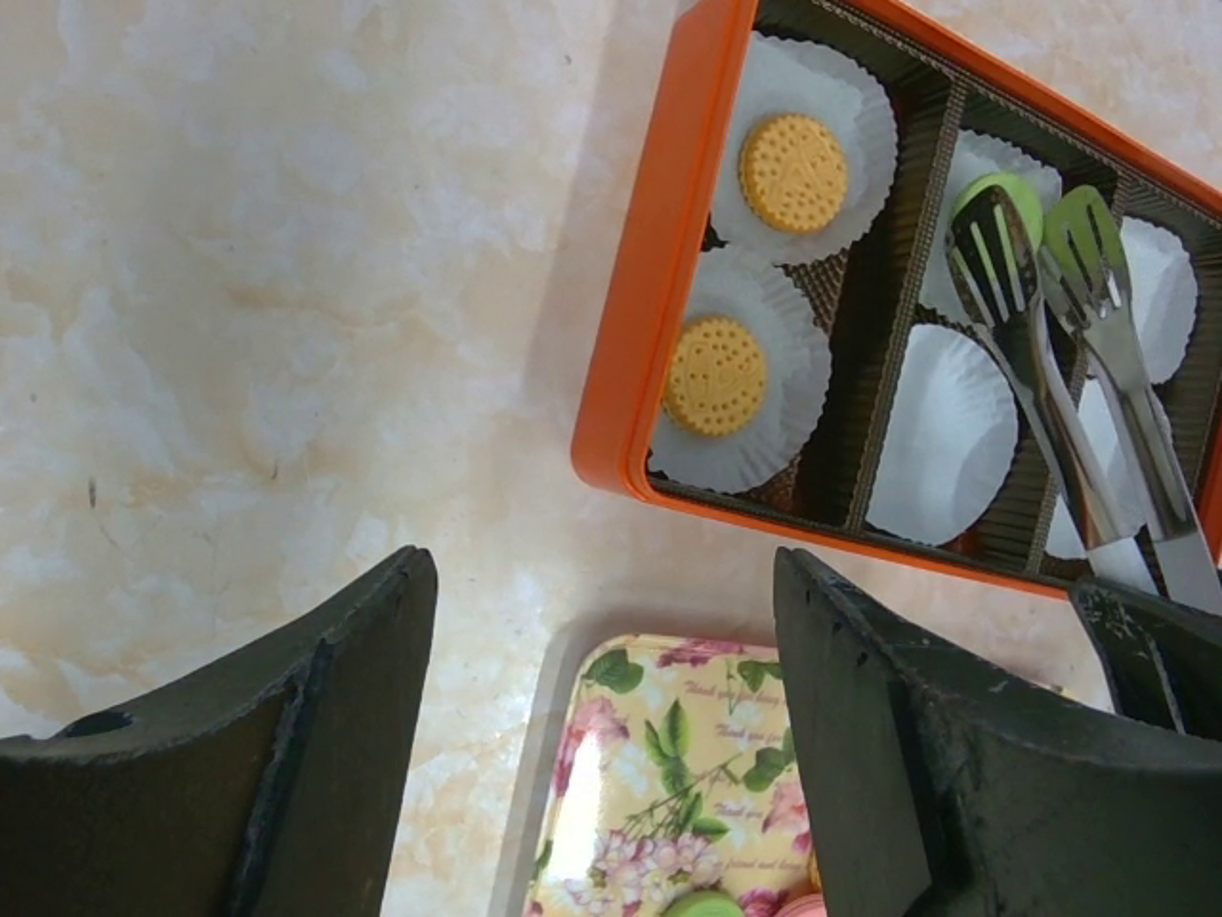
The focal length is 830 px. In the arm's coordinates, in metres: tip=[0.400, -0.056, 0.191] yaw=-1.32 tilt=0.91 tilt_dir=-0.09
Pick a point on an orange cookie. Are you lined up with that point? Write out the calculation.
Orange cookie: pixel (720, 363)
Going straight down, the gripper lands at: (419, 497)
Gap right in the image ~ 0.117 m
Gap up in the image ~ 0.053 m
Image right, in the arm's axes = (cos(yaw), sin(yaw)) = (cos(-1.32), sin(-1.32)) = (0.248, -0.969)
Image up, in the arm's axes = (-sin(yaw), cos(yaw)) = (0.969, 0.248)
Move = gap right * image right + gap up * image up = 0.117 * (0.248, -0.969) + 0.053 * (0.969, 0.248) = (0.080, -0.100) m
Goal = tip + move = (0.400, -0.056) + (0.080, -0.100) = (0.480, -0.156) m
Distance to move = sqrt(0.080**2 + (-0.100)**2) = 0.128 m
Lined up (within 0.02 m)? 0.128 >= 0.02, so no
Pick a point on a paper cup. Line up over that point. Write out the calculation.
Paper cup: pixel (949, 430)
Going straight down, the gripper lands at: (419, 497)
Gap right in the image ~ 0.247 m
Gap up in the image ~ 0.026 m
Image right, in the arm's axes = (cos(yaw), sin(yaw)) = (cos(-1.32), sin(-1.32)) = (0.248, -0.969)
Image up, in the arm's axes = (-sin(yaw), cos(yaw)) = (0.969, 0.248)
Move = gap right * image right + gap up * image up = 0.247 * (0.248, -0.969) + 0.026 * (0.969, 0.248) = (0.086, -0.233) m
Goal = tip + move = (0.400, -0.056) + (0.086, -0.233) = (0.486, -0.289) m
Distance to move = sqrt(0.086**2 + (-0.233)**2) = 0.248 m
Lined up already (within 0.02 m)? 0.248 >= 0.02, so no
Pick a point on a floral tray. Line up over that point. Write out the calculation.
Floral tray: pixel (674, 816)
Going straight down, the gripper lands at: (419, 497)
Gap right in the image ~ 0.110 m
Gap up in the image ~ -0.141 m
Image right, in the arm's axes = (cos(yaw), sin(yaw)) = (cos(-1.32), sin(-1.32)) = (0.248, -0.969)
Image up, in the arm's axes = (-sin(yaw), cos(yaw)) = (0.969, 0.248)
Move = gap right * image right + gap up * image up = 0.110 * (0.248, -0.969) + (-0.141) * (0.969, 0.248) = (-0.109, -0.142) m
Goal = tip + move = (0.400, -0.056) + (-0.109, -0.142) = (0.291, -0.198) m
Distance to move = sqrt((-0.109)**2 + (-0.142)**2) = 0.179 m
Lined up already (within 0.02 m)? 0.179 >= 0.02, so no
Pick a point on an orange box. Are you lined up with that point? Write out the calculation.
Orange box: pixel (978, 94)
Going straight down, the gripper lands at: (419, 497)
Gap right in the image ~ 0.218 m
Gap up in the image ~ 0.164 m
Image right, in the arm's axes = (cos(yaw), sin(yaw)) = (cos(-1.32), sin(-1.32)) = (0.248, -0.969)
Image up, in the arm's axes = (-sin(yaw), cos(yaw)) = (0.969, 0.248)
Move = gap right * image right + gap up * image up = 0.218 * (0.248, -0.969) + 0.164 * (0.969, 0.248) = (0.213, -0.171) m
Goal = tip + move = (0.400, -0.056) + (0.213, -0.171) = (0.613, -0.227) m
Distance to move = sqrt(0.213**2 + (-0.171)**2) = 0.273 m
Lined up (within 0.02 m)? 0.273 >= 0.02, so no
